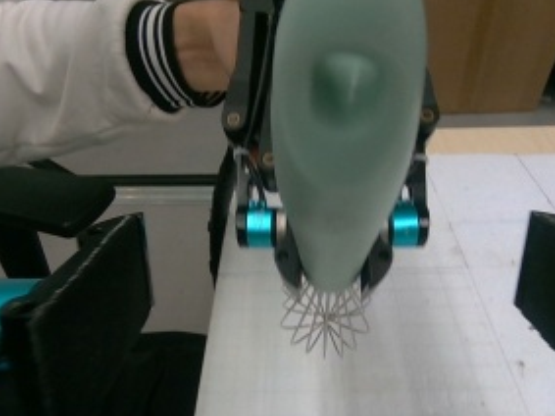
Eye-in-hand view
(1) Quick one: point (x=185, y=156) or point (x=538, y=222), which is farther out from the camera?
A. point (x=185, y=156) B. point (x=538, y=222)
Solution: A. point (x=185, y=156)
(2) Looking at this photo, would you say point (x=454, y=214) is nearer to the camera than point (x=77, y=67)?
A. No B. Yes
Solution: A. No
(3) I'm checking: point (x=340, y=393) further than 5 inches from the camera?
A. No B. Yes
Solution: B. Yes
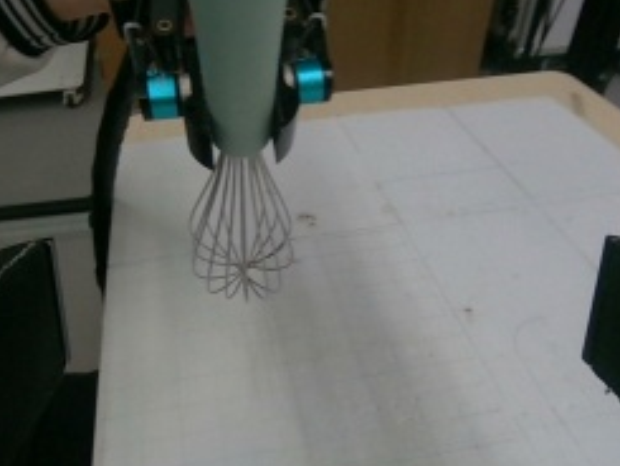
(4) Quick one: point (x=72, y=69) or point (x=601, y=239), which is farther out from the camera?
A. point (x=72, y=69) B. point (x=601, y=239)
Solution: A. point (x=72, y=69)
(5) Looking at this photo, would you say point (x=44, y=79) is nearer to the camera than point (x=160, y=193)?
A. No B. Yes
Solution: A. No
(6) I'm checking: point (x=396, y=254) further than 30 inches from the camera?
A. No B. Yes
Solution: A. No
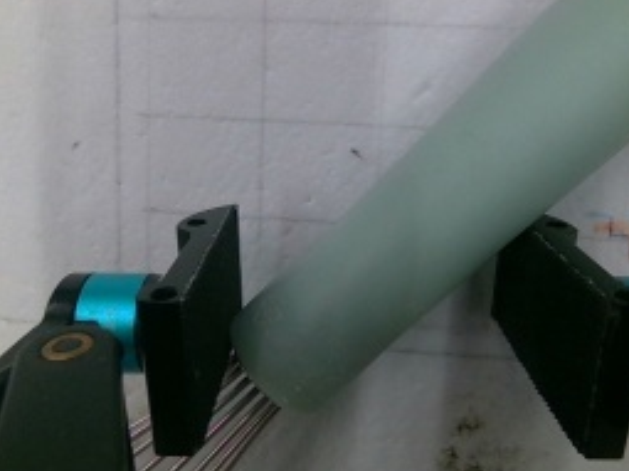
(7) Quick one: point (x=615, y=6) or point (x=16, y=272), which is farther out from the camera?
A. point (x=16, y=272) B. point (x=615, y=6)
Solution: A. point (x=16, y=272)
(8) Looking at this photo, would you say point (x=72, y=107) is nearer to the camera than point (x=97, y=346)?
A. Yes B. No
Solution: B. No
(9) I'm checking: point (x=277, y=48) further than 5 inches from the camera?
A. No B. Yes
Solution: A. No
